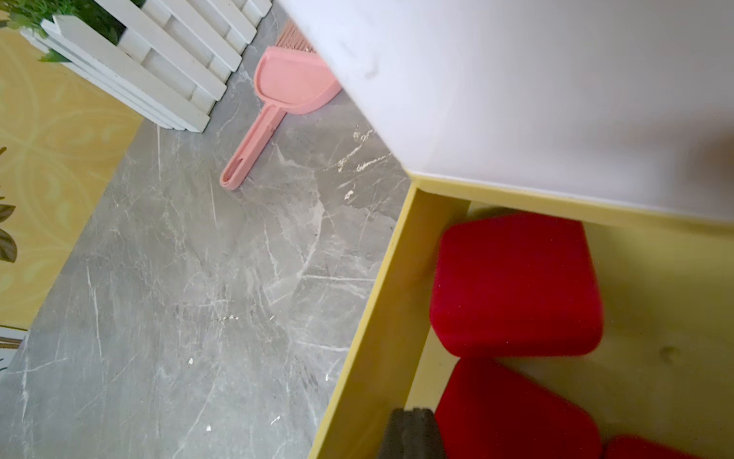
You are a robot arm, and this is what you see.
<question>How far is the drawer @ 373,340 from pixel 259,137?</question>
<answer>Roughly 22.2cm.</answer>
<question>Check the photo: how much farther is pixel 276,324 than the drawer @ 373,340?</question>
<answer>Roughly 9.4cm.</answer>
<question>Depth reading at pixel 51,392?</question>
<answer>Roughly 32.9cm.</answer>
